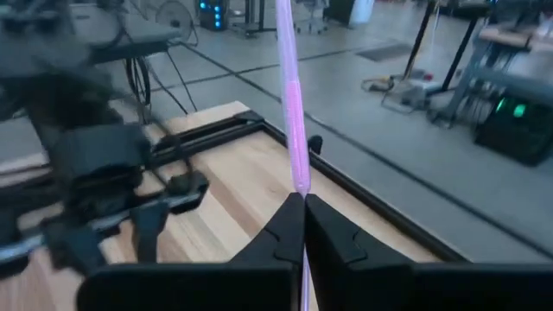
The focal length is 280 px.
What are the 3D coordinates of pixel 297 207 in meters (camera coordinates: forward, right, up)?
(0.091, 0.007, -0.016)

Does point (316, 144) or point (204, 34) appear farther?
point (204, 34)

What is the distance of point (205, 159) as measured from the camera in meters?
0.620

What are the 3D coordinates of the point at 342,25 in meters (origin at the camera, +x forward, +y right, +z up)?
(5.419, 1.283, 2.540)

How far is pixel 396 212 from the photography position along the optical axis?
0.513 meters

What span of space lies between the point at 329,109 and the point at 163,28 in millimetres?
2134

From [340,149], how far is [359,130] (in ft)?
1.330

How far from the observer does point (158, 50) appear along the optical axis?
910mm

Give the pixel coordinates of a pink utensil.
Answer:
(290,130)

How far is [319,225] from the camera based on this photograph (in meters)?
0.079

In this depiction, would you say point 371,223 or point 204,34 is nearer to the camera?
point 371,223

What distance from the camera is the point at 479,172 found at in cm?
220.9

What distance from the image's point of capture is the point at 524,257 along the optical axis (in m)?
1.592

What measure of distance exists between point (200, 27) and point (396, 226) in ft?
16.641

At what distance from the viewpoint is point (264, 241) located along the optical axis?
0.068 meters

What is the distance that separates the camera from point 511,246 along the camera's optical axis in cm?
164.9

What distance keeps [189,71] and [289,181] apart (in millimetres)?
3028

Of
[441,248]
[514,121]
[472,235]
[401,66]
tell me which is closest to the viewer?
[441,248]
